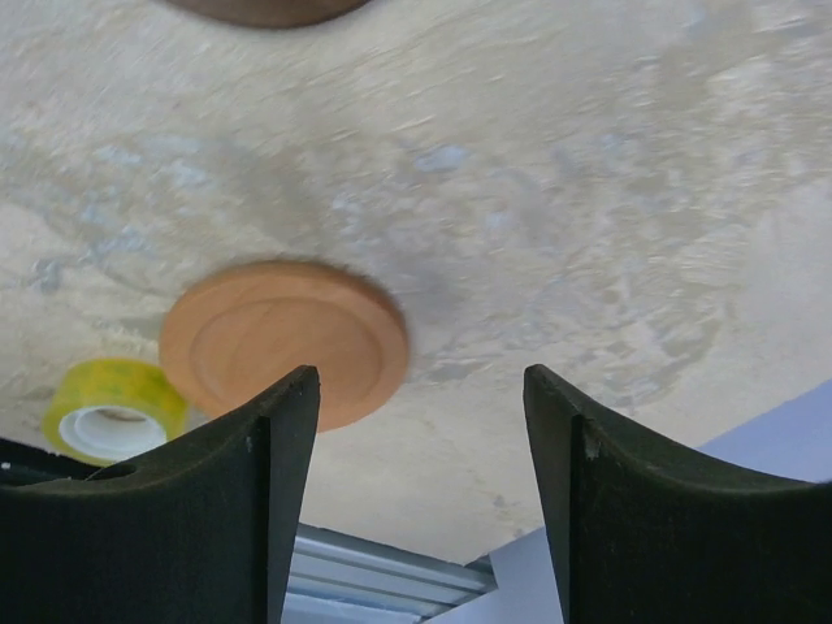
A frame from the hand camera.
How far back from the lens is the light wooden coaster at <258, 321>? 176 millimeters from the camera.
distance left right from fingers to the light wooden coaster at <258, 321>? Just about 56 millimeters left.
